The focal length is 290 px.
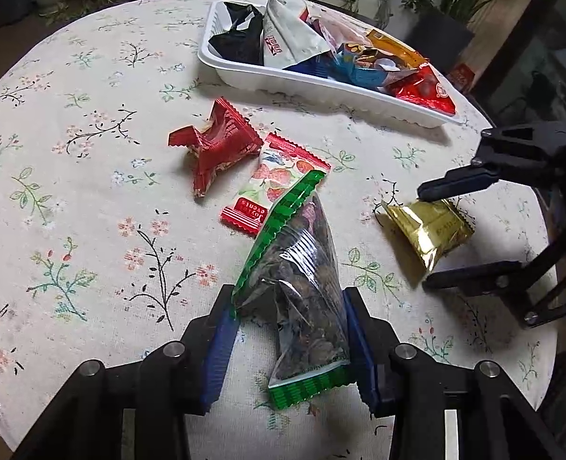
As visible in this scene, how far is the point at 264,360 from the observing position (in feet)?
0.418

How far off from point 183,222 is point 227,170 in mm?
48

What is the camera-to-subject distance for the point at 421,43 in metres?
1.814

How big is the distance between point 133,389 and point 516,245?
0.354 metres

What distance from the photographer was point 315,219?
122 millimetres

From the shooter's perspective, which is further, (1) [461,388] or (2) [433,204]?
(2) [433,204]

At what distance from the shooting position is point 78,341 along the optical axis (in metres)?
0.103

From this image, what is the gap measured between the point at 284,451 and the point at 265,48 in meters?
0.294

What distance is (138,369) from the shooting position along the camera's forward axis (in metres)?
0.073

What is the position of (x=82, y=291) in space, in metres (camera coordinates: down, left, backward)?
(0.031, 0.099, -0.116)

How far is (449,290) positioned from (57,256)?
0.250 meters

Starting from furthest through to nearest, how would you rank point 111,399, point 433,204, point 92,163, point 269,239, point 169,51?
1. point 169,51
2. point 433,204
3. point 92,163
4. point 269,239
5. point 111,399

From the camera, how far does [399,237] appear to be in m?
0.196

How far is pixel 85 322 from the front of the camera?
4.30 inches

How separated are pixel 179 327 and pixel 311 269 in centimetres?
6.9

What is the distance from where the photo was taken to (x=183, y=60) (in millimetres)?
239

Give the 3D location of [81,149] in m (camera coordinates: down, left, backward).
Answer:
(-0.053, 0.136, -0.157)

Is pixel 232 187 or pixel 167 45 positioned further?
pixel 167 45

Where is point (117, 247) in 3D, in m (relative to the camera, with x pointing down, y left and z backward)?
(0.010, 0.087, -0.135)

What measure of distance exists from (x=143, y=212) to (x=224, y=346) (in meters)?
0.095

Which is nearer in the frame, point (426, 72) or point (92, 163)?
point (92, 163)

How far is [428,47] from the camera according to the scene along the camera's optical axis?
1780 mm

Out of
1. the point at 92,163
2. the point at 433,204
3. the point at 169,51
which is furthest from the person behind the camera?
the point at 169,51
